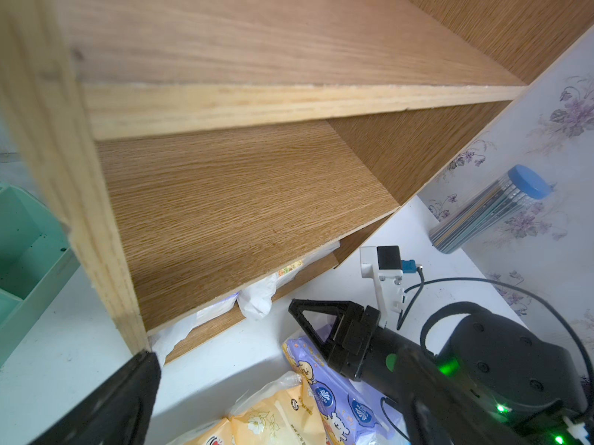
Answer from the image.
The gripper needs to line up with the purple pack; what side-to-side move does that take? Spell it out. Right three inches
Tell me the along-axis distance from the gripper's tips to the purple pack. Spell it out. Four inches
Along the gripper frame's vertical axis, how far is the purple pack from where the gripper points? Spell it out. Down eight inches
